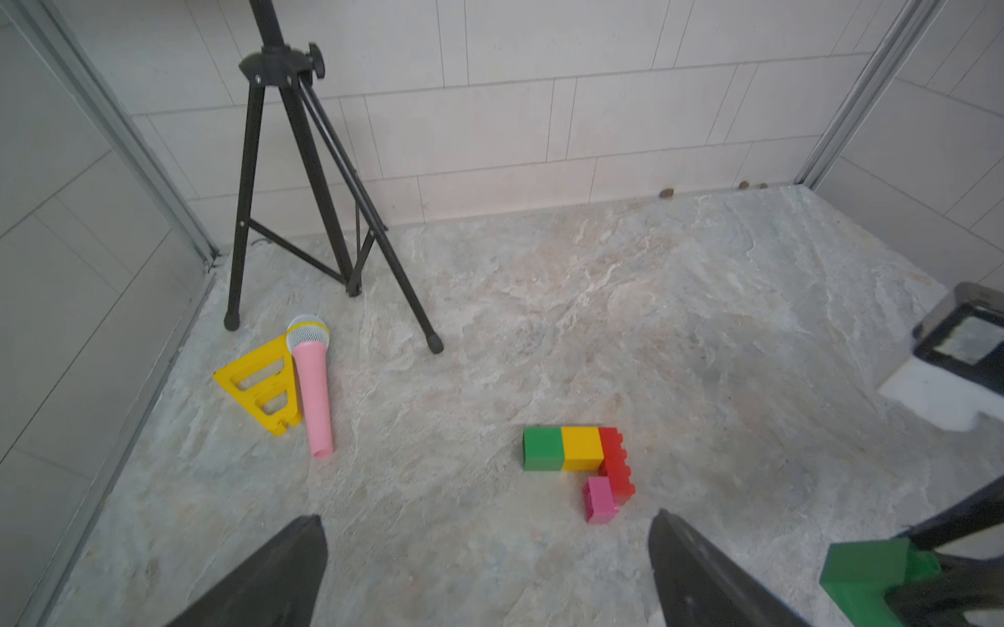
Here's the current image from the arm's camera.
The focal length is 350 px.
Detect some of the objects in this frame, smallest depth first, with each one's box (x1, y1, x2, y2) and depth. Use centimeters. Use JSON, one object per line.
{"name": "pink block", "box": [583, 477, 619, 524], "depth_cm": 31.0}
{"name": "black tripod", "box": [224, 0, 443, 353], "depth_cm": 33.0}
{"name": "red block", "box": [599, 427, 636, 506], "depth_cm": 33.1}
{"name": "yellow block", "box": [562, 427, 603, 471], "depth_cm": 34.1}
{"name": "yellow plastic triangle", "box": [213, 335, 302, 436], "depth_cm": 40.6}
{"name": "pink microphone", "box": [286, 315, 334, 458], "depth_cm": 42.8}

